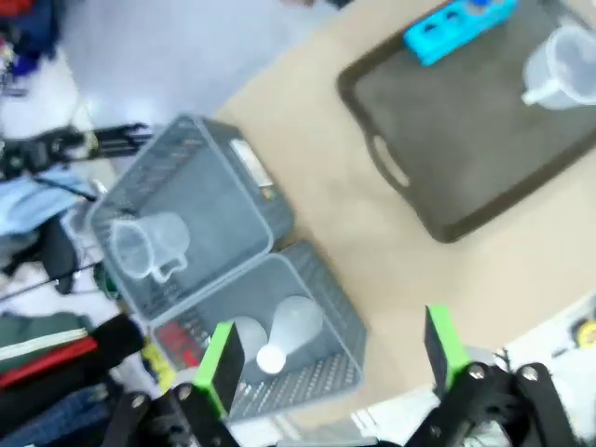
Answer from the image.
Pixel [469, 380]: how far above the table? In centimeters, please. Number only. 41.5
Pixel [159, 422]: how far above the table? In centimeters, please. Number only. 44.5
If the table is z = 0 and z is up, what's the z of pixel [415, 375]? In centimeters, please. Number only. 0.0
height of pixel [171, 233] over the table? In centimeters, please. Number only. 5.7
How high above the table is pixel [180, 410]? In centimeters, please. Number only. 44.1
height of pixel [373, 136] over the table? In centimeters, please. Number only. 2.0
